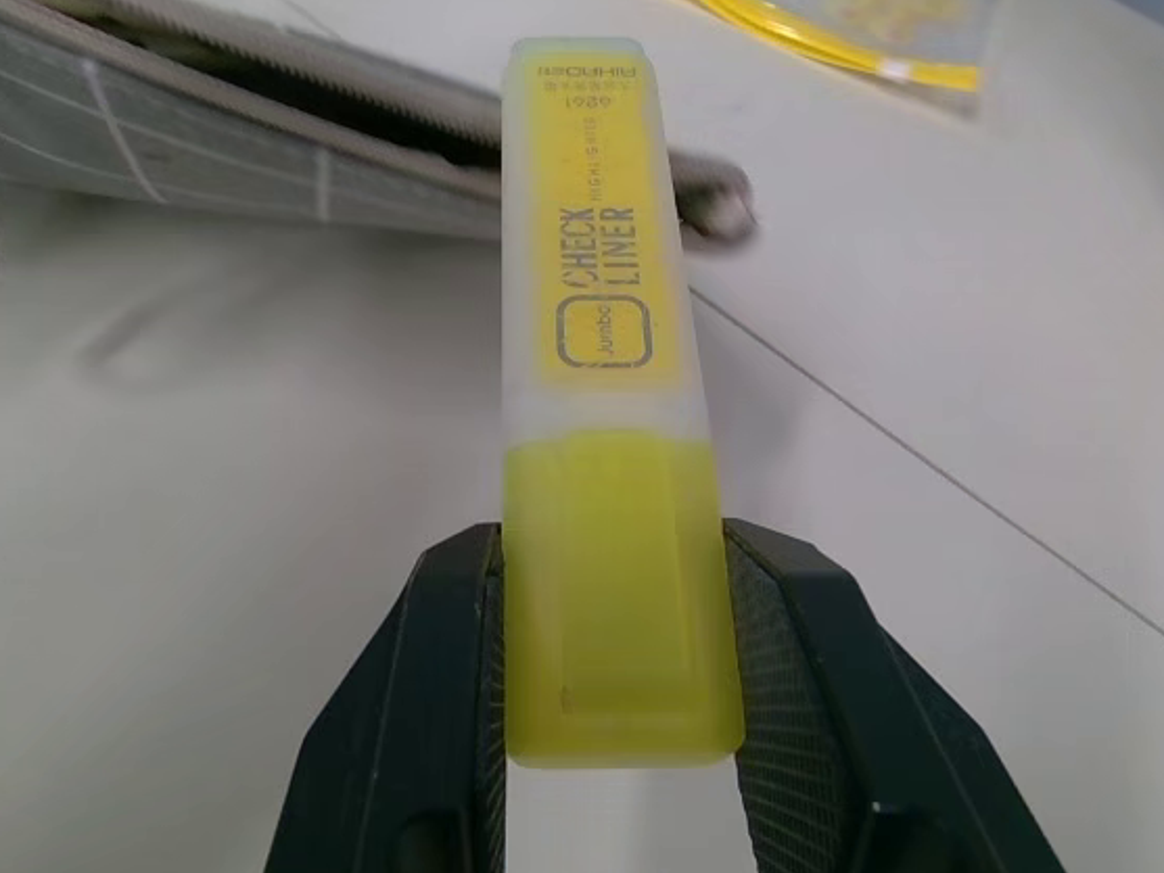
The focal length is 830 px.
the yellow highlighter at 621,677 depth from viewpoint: 82 millimeters
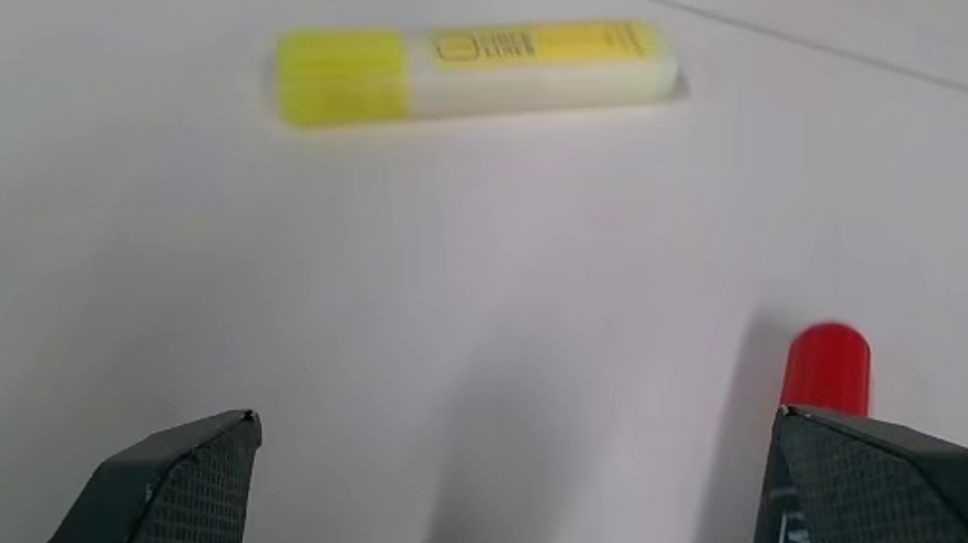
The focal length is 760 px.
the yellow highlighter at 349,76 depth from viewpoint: 195 millimeters
